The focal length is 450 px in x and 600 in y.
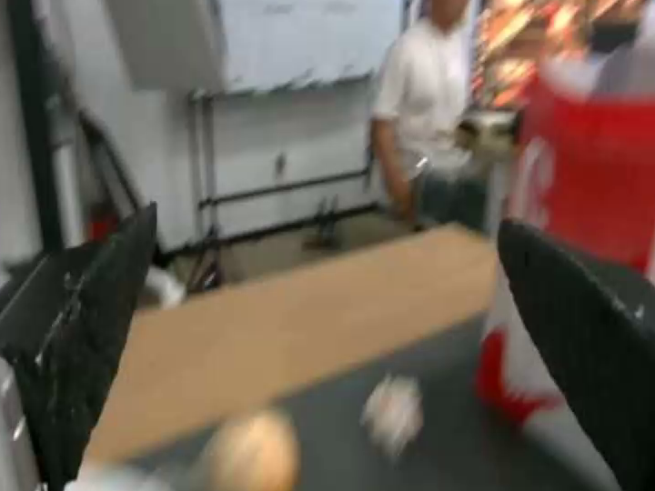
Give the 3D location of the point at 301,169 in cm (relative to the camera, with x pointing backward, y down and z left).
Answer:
(-329.2, -42.5, 19.7)

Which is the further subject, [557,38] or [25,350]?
[557,38]

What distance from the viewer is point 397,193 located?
211.1 cm

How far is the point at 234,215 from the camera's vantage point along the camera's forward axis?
3.111 metres

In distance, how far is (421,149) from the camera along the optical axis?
215.2 centimetres

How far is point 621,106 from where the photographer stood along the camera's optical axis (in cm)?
28.3

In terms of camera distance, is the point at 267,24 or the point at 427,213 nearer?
the point at 427,213

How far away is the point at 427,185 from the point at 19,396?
2102 millimetres

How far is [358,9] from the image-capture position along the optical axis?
3119 millimetres

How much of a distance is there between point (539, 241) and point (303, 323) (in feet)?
1.891

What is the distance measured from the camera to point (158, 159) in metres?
2.736

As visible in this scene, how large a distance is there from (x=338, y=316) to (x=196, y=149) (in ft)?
7.482

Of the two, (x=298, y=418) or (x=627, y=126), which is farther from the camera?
(x=298, y=418)

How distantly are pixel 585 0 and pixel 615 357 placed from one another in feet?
5.334

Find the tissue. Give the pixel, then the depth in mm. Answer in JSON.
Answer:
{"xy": [395, 412], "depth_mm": 467}

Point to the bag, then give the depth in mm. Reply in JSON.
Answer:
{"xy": [628, 165], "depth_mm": 289}

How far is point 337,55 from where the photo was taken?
3.130m

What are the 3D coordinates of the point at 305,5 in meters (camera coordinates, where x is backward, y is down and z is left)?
(-2.931, -1.203, 0.151)

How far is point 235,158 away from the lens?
9.885 feet
